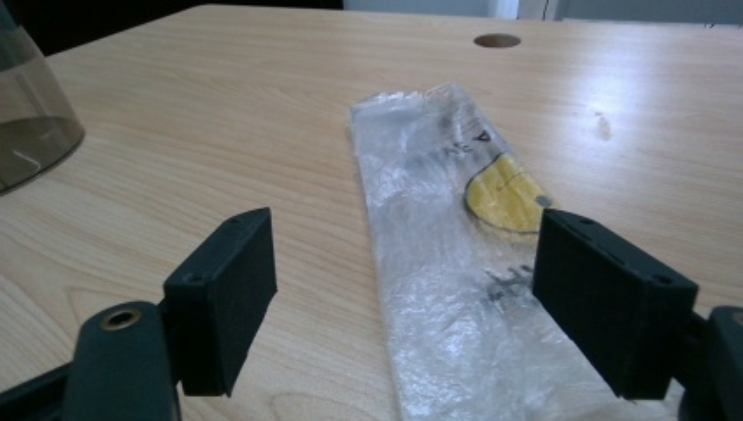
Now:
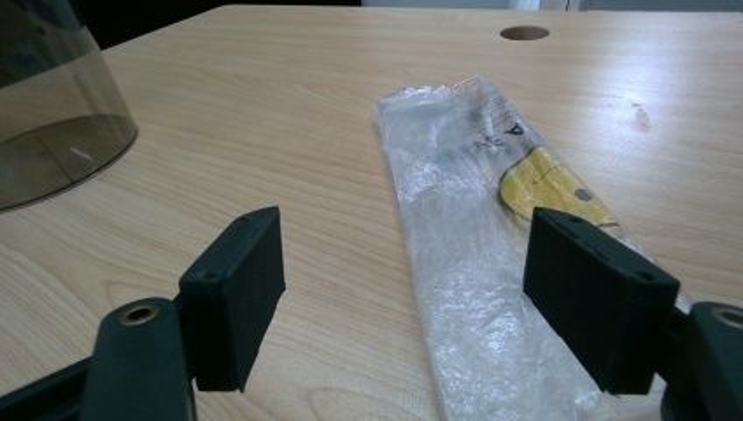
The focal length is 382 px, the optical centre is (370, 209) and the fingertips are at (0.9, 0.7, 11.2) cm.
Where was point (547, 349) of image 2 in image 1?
[502, 352]
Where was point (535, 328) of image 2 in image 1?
[491, 332]
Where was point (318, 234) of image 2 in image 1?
[287, 239]
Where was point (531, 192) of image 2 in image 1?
[495, 197]
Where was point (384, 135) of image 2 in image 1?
[355, 140]
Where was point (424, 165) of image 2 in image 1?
[394, 171]
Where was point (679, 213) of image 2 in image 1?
[633, 218]
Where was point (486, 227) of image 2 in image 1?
[450, 232]
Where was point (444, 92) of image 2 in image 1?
[416, 97]
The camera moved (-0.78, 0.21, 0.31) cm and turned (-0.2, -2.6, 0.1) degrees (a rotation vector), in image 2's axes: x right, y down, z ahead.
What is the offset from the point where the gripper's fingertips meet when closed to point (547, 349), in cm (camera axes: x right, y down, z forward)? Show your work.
Match in image 1: (502, 352)
Lens distortion: small
Without the rotation = (502, 352) rotated by (0.2, 2.6, -0.1) degrees = (522, 353)
Parallax in x = 522 - 547 = -25 px
Pixels from centre = 522 - 370 = 152 px
Depth = (focal length * move right - pixels from centre * move ahead) / parallax = (382 * (-0.78) - 152 * 0.31) / (-25) = (-297.96 - 47.12) / (-25) = -345.08 / (-25) = 13.8 cm
Right of the camera = (x - centre x) * depth / focal length = (547 - 370) * 13.8 / 382 = 6.4 cm
Down from the camera = (y - centre y) * depth / focal length = (349 - 209) * 13.8 / 382 = 5.1 cm
From the fingertips = (right, down, depth) - fingertips = (6.4, 5.1, 13.8) - (0.9, 0.7, 11.2) = (5.5, 4.4, 2.6) cm
Between the fingers? no
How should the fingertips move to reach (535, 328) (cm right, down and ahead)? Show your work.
Match in image 1: (491, 332)
Lens distortion: small
Without the rotation = (491, 332) rotated by (0.2, 2.6, -0.1) degrees = (510, 332)
Parallax in x = 510 - 535 = -25 px
Pixels from centre = 510 - 370 = 140 px
Depth = (focal length * move right - pixels from centre * move ahead) / parallax = (382 * (-0.78) - 140 * 0.31) / (-25) = (-297.96 - 43.4) / (-25) = -341.36 / (-25) = 13.7 cm
Right of the camera = (x - centre x) * depth / focal length = (535 - 370) * 13.7 / 382 = 5.9 cm
Down from the camera = (y - centre y) * depth / focal length = (328 - 209) * 13.7 / 382 = 4.3 cm
From the fingertips = (right, down, depth) - fingertips = (5.9, 4.3, 13.7) - (0.9, 0.7, 11.2) = (5.0, 3.6, 2.5) cm
Between the fingers? no
